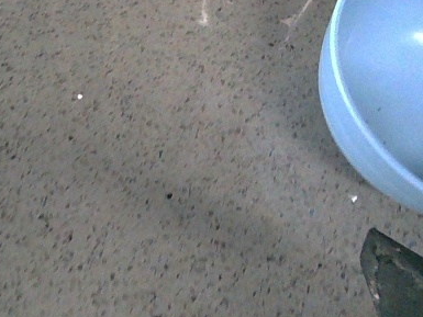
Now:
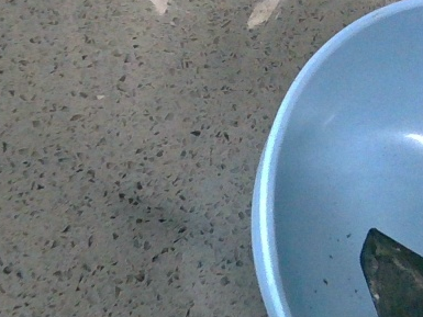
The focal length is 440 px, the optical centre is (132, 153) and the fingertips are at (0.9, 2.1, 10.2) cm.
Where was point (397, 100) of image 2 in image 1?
[414, 11]
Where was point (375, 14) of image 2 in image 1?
out of view
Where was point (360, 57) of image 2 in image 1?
out of view
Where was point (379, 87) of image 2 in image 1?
[401, 1]
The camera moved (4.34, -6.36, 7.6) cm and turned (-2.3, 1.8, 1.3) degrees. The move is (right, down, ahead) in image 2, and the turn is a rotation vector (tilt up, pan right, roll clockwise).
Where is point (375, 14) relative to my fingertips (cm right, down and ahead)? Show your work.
Match in image 1: out of view, so can't triangulate
Estimated depth ≈ 11.5 cm
Right of the camera = (x - centre x) × depth / focal length = (375 - 132) × 11.5 / 440 = 6.4 cm
Down from the camera = (y - centre y) × depth / focal length = (14 - 153) × 11.5 / 440 = -3.6 cm
From the fingertips = (right, down, depth) - fingertips = (6.4, -3.6, 11.5) - (0.9, 2.1, 10.2) = (5.5, -5.7, 1.3) cm
If I closed now, would that point be between the fingertips? no
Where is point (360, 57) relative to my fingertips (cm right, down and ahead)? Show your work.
Match in image 1: out of view, so can't triangulate
Estimated depth ≈ 12.4 cm
Right of the camera = (x - centre x) × depth / focal length = (360 - 132) × 12.4 / 440 = 6.4 cm
Down from the camera = (y - centre y) × depth / focal length = (57 - 153) × 12.4 / 440 = -2.7 cm
From the fingertips = (right, down, depth) - fingertips = (6.4, -2.7, 12.4) - (0.9, 2.1, 10.2) = (5.5, -4.8, 2.2) cm
If I closed now, would that point be between the fingertips? no
